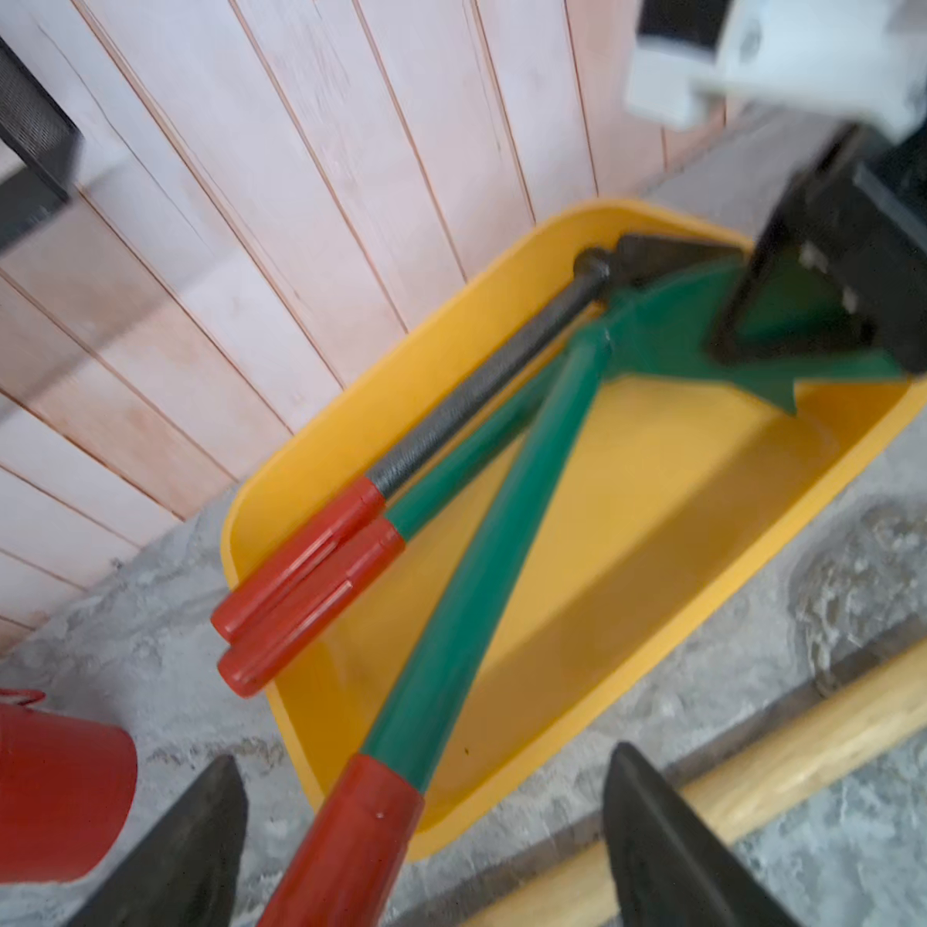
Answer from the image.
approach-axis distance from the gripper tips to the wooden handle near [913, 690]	9 centimetres
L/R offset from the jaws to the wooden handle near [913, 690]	20 centimetres right
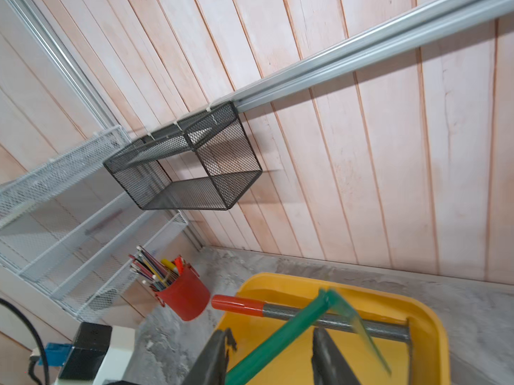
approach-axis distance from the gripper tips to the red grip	25 centimetres
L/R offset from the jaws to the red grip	4 centimetres left
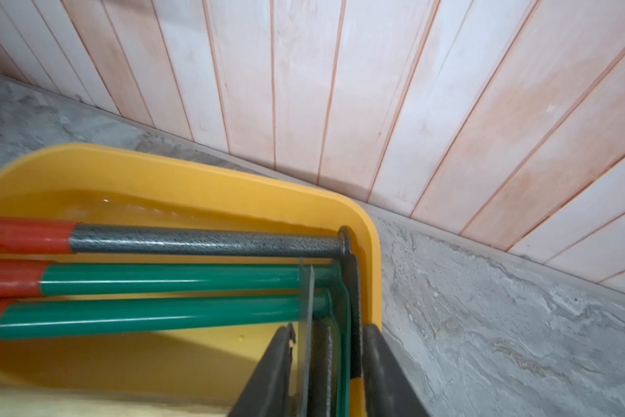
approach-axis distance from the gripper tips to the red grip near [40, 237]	9 centimetres
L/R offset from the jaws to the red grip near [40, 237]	22 centimetres left
